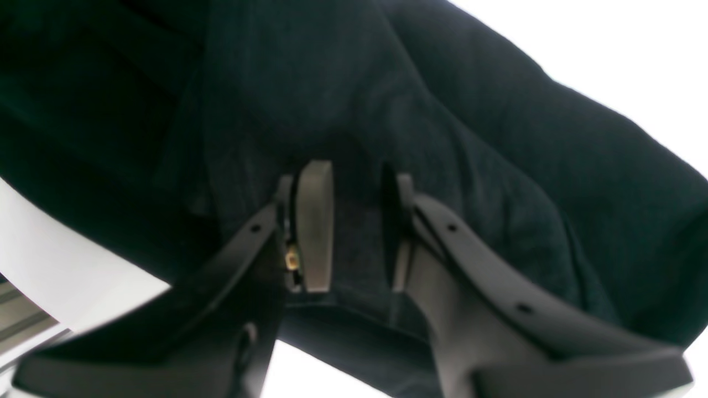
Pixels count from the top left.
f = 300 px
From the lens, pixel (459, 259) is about 6.9cm away.
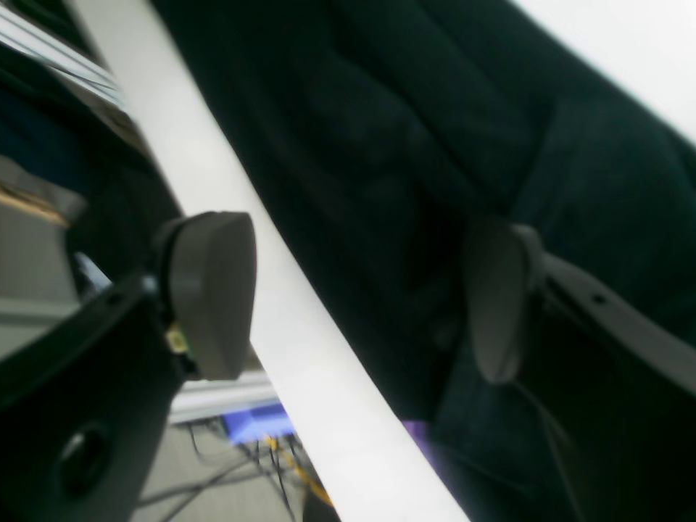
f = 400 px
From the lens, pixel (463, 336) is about 21.9cm away.
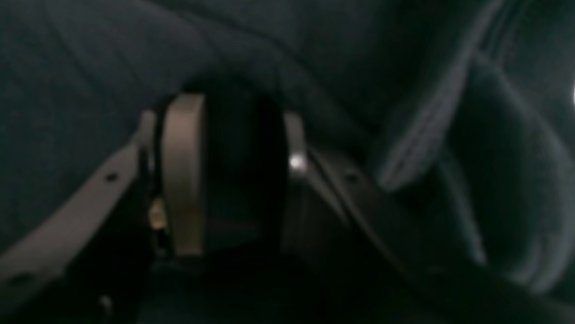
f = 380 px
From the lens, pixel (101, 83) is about 12.1cm away.
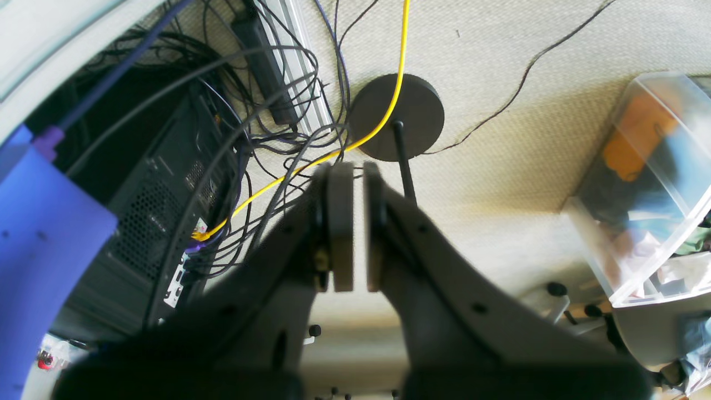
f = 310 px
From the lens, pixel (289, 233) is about 8.4cm away.
